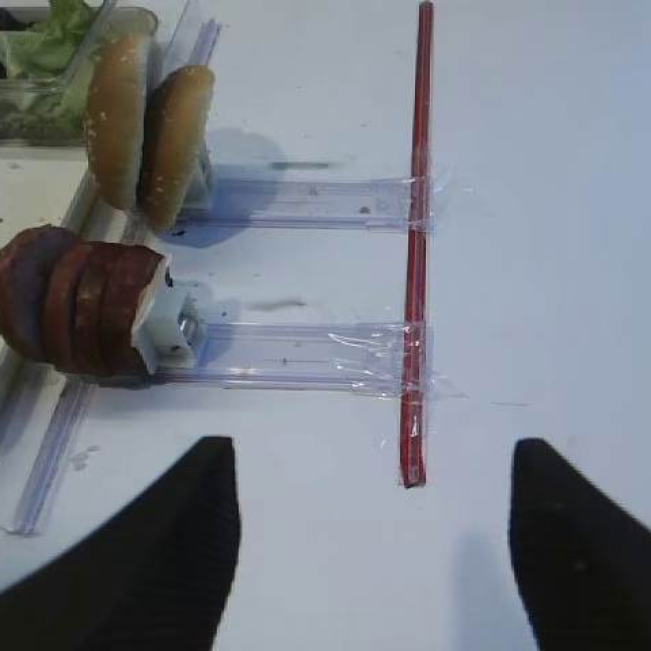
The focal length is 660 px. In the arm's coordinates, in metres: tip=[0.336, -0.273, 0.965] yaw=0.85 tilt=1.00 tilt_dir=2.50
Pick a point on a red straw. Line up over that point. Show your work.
Red straw: pixel (415, 231)
Where the gripper would land: (420, 640)
Gap right in the image ~ 0.005 m
Gap up in the image ~ 0.204 m
Image right, in the arm's axes = (cos(yaw), sin(yaw)) = (cos(0.85), sin(0.85)) = (0.660, 0.751)
Image up, in the arm's axes = (-sin(yaw), cos(yaw)) = (-0.751, 0.660)
Move = gap right * image right + gap up * image up = 0.005 * (0.660, 0.751) + 0.204 * (-0.751, 0.660) = (-0.150, 0.138) m
Target = tip + move = (0.336, -0.273) + (-0.150, 0.138) = (0.186, -0.135) m
Length of the move = sqrt((-0.150)**2 + 0.138**2) = 0.204 m
Lined up before moving (within 0.02 m)? 0.204 >= 0.02, so no
